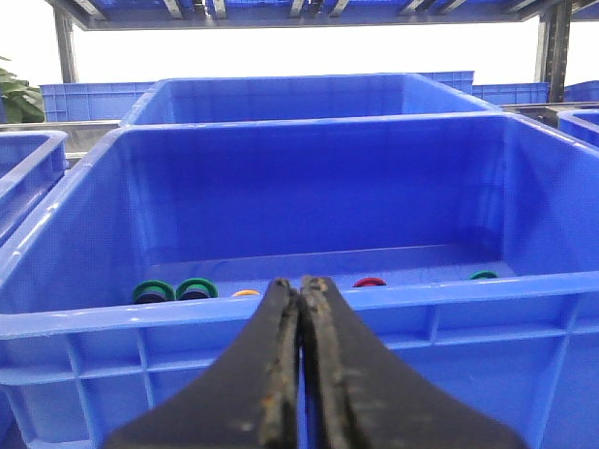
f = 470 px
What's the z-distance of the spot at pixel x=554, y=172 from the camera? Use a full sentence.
The image puts the spot at pixel x=554, y=172 at a depth of 44.1 cm.
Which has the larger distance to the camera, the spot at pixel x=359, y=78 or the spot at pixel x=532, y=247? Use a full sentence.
Between the spot at pixel x=359, y=78 and the spot at pixel x=532, y=247, the more distant from the lens is the spot at pixel x=359, y=78.
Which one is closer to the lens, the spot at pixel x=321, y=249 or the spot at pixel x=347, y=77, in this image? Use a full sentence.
Out of the spot at pixel x=321, y=249 and the spot at pixel x=347, y=77, closest to the camera is the spot at pixel x=321, y=249.
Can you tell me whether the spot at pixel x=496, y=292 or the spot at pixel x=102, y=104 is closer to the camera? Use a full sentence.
Out of the spot at pixel x=496, y=292 and the spot at pixel x=102, y=104, closest to the camera is the spot at pixel x=496, y=292.
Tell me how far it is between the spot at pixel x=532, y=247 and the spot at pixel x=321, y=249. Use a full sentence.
In the real scene, the spot at pixel x=532, y=247 and the spot at pixel x=321, y=249 are separated by 22.2 cm, point to point.
